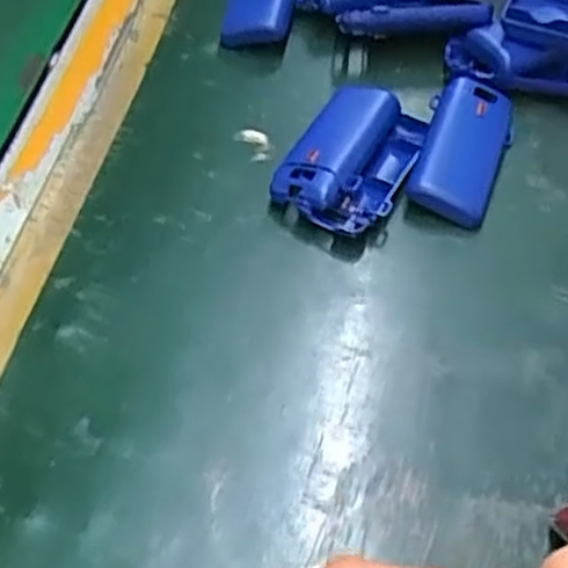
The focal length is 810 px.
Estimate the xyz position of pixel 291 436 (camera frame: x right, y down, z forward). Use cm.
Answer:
(0.3, 6.9, 37.7)

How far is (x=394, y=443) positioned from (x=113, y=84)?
11.04 inches

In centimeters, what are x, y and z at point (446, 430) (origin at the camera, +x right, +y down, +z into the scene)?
(7.4, 6.6, 37.8)

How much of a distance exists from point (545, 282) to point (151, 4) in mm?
322

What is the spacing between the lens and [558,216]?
0.443m

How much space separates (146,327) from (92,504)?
8.8 cm

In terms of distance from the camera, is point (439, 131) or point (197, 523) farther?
point (439, 131)

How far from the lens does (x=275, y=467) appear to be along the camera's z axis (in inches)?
14.51

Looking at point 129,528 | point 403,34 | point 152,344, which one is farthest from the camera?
point 403,34

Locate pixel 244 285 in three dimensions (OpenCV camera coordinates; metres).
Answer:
(-0.021, 0.001, 0.419)

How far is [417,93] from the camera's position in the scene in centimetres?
50.9

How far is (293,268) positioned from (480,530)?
15.5 cm

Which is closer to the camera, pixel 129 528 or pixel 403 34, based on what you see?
pixel 129 528

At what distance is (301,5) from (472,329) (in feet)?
0.846

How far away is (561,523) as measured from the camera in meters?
0.340

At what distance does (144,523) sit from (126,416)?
0.165ft

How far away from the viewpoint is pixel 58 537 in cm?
35.3

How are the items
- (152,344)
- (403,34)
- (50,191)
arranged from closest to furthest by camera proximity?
(152,344), (50,191), (403,34)

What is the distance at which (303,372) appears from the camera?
0.394 metres

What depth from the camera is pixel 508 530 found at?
35.2 cm

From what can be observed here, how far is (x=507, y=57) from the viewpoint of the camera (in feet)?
1.555

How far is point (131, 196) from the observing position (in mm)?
450

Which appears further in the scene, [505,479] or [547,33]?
[547,33]
